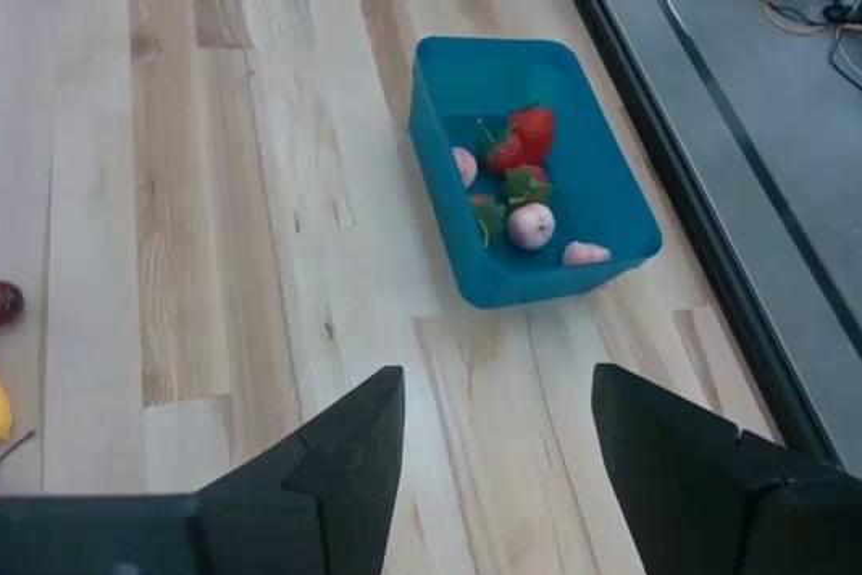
Query: For a two-finger grasp, how wide is the pink round fruit near (x=533, y=223) (mm)? Roughly is fine. Spell it out.
Result: Thirty-one millimetres.
Query: how far away is the smooth plastic tub near (x=483, y=78) from the pink round fruit near (x=533, y=223)
(Unit: mm) Roughly is fine. Spell it out.
Result: One hundred twenty-four millimetres.
Query: The pink round fruit near (x=533, y=223) is how far from the camera (mm)? Roughly is fine. Spell it out.
Result: Three hundred sixty-one millimetres.
